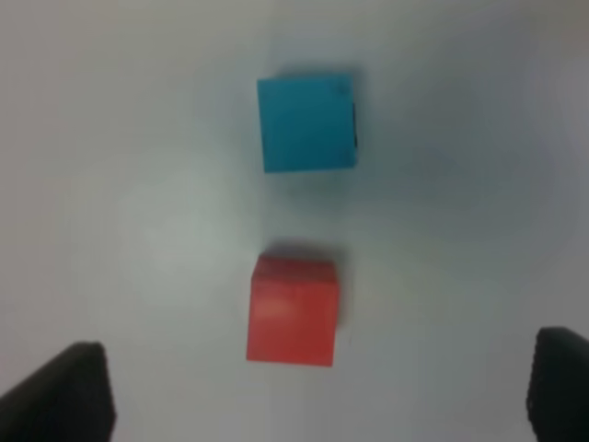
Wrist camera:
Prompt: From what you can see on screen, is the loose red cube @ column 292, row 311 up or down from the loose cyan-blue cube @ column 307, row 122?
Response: Down.

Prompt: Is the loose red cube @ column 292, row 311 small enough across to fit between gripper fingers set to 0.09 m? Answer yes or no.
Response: Yes.

